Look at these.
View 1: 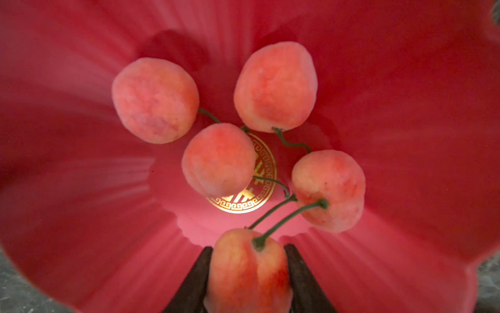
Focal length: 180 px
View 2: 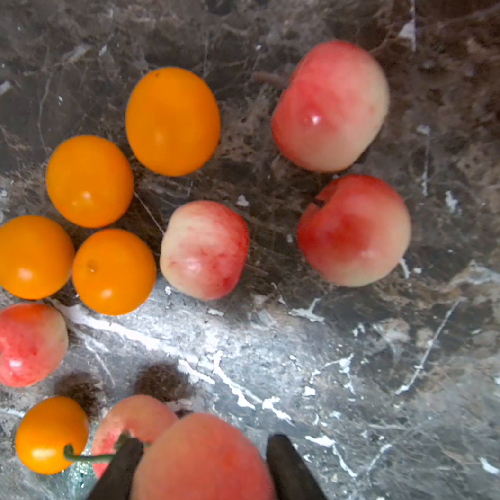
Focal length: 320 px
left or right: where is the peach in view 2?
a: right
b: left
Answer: a: right
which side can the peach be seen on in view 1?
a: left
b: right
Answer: a: left
